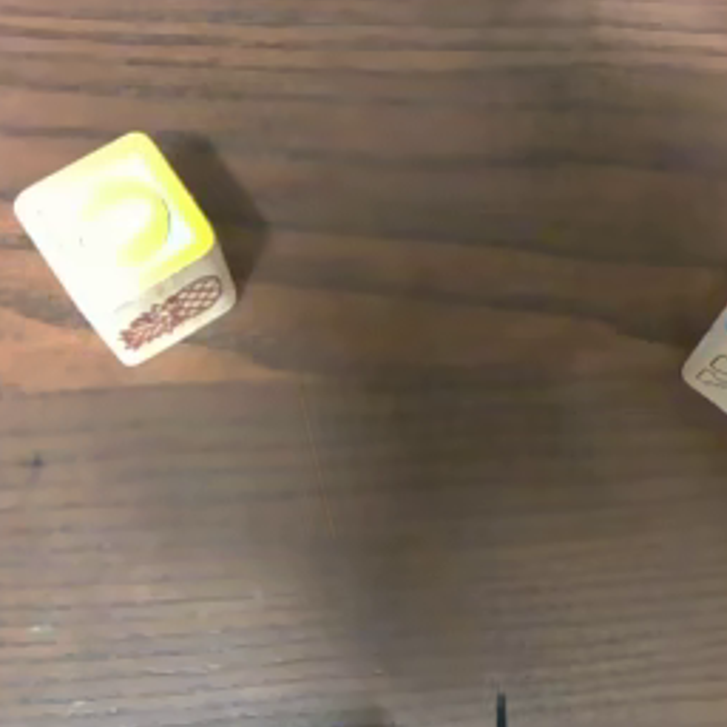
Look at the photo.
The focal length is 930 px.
Q1. To pick up the pale-sided cube at (112, 217), how wide is it across?
A1. I'd put it at 2.9 centimeters.

